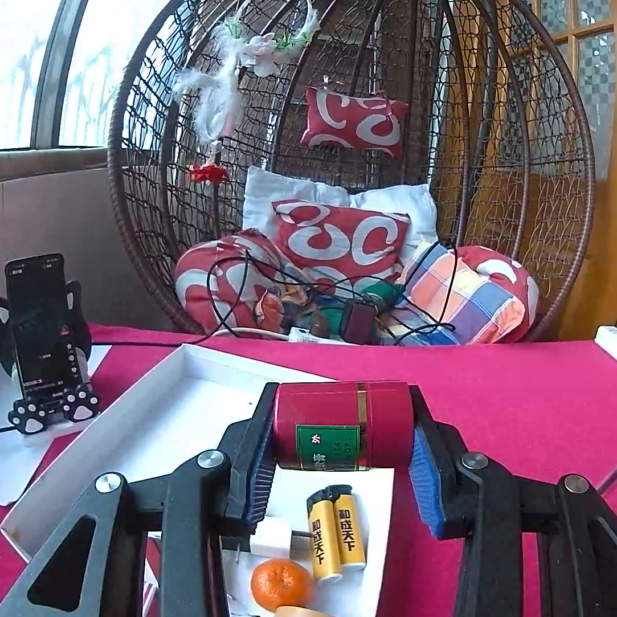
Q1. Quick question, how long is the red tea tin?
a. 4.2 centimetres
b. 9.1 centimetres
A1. a

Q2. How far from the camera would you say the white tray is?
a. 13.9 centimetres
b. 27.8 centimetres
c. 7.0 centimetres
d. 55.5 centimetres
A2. b

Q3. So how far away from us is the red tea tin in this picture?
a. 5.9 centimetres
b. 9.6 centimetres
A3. b

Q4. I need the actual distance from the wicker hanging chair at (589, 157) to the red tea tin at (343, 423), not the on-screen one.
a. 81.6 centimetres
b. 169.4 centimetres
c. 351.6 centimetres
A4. a

